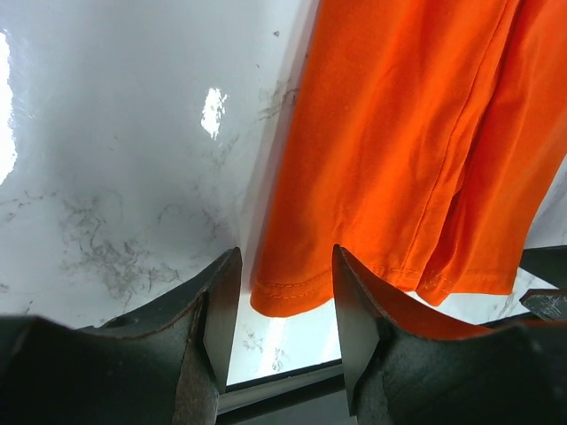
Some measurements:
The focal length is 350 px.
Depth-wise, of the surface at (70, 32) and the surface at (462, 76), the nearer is the surface at (70, 32).
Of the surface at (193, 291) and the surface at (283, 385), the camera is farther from the surface at (283, 385).
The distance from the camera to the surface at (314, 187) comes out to 14.2 cm.
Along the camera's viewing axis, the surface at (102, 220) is 12.0 cm out.
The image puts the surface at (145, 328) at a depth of 6.9 cm.
